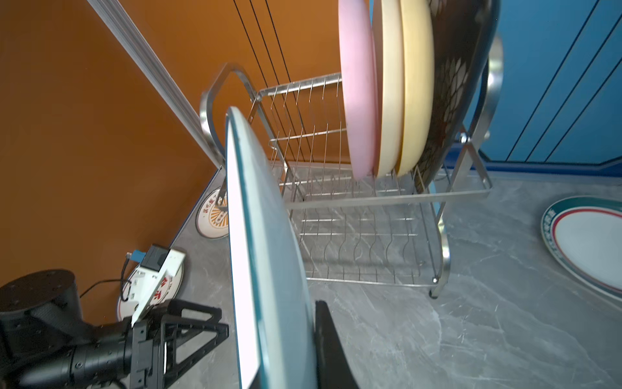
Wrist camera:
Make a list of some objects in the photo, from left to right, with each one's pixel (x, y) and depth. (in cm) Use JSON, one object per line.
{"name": "pink plate", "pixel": [357, 59], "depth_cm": 18.1}
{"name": "yellow plate", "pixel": [387, 25], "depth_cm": 17.4}
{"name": "yellow plate", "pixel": [418, 36], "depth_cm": 16.8}

